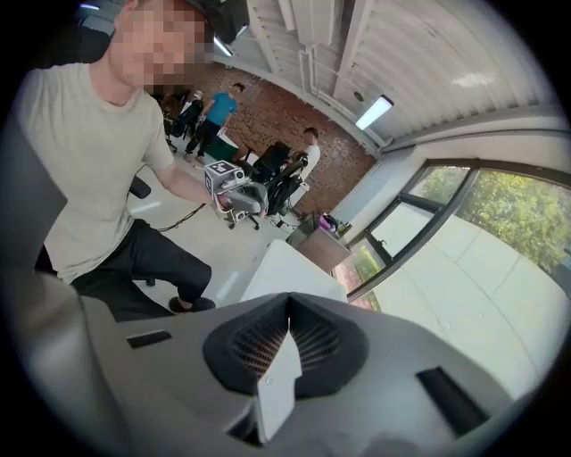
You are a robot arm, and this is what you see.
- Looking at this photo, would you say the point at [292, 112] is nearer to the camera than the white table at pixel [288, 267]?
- no
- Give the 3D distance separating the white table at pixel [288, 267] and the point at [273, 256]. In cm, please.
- 14 centimeters
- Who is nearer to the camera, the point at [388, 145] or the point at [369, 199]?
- the point at [369, 199]
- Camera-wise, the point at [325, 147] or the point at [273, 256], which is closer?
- the point at [273, 256]
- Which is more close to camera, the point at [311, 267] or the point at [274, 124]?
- the point at [311, 267]
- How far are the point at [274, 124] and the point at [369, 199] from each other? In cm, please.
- 333 centimeters
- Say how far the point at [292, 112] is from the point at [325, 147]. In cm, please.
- 143 centimeters
